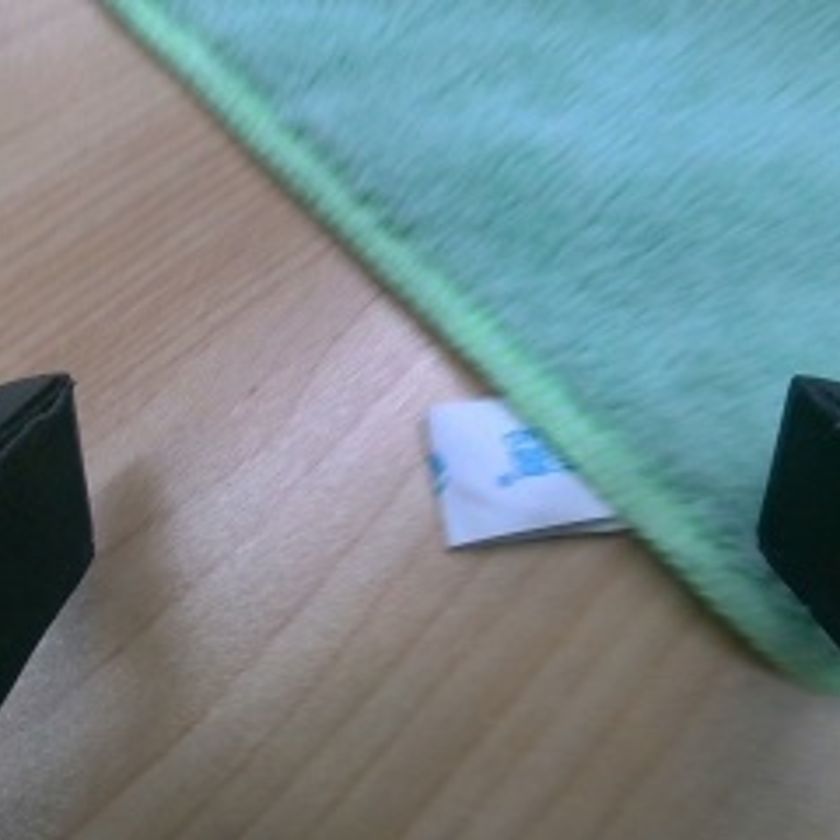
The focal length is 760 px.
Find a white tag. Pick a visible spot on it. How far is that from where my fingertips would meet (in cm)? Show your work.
Where the fingertips would meet: at (446, 433), depth ~ 11.2 cm
White tag: at (516, 495), depth ~ 10.9 cm
Ahead = object depth - fingertip depth = 10.9 - 11.2 = -0.3 cm
Right of the fingertips ~ 1.0 cm
Down from the fingertips ~ 0.9 cm
Distance = sqrt(ahead**2 + right**2 + down**2) = sqrt((-0.3)**2 + 1.0**2 + 0.9**2) = 1.4 cm
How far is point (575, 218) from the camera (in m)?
0.12
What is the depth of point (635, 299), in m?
0.12
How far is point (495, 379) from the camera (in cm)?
11.5
